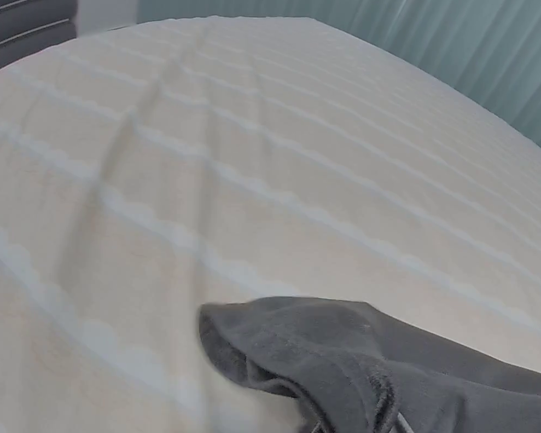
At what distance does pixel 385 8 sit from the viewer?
3.818 ft

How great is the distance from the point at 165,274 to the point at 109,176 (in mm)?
97

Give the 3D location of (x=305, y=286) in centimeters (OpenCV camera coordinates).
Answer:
(2.0, 4.3, 17.1)

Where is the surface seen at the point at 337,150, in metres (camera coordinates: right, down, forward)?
(0.068, -0.072, 0.301)

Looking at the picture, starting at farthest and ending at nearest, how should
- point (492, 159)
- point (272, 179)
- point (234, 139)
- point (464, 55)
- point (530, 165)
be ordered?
point (464, 55)
point (530, 165)
point (492, 159)
point (234, 139)
point (272, 179)

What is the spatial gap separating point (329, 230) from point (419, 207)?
11.8 cm

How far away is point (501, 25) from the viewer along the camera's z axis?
3.017ft

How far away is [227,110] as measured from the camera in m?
0.312

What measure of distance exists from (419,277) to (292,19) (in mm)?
1103

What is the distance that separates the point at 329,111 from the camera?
373mm

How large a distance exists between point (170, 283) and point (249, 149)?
0.488 ft

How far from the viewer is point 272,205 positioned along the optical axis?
0.219 meters

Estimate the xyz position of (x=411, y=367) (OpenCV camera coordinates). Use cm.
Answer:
(7.1, 8.0, 12.3)

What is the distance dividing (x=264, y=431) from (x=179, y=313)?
7.2 cm

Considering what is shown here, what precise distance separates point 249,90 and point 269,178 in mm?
181

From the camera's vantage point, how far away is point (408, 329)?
0.479ft

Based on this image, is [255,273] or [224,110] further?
[224,110]

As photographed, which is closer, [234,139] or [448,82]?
[234,139]

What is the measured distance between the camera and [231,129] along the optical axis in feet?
0.940

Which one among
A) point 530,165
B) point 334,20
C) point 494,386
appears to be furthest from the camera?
point 334,20

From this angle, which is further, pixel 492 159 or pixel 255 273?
pixel 492 159

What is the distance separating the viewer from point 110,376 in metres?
0.115

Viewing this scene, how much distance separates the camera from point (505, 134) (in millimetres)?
708
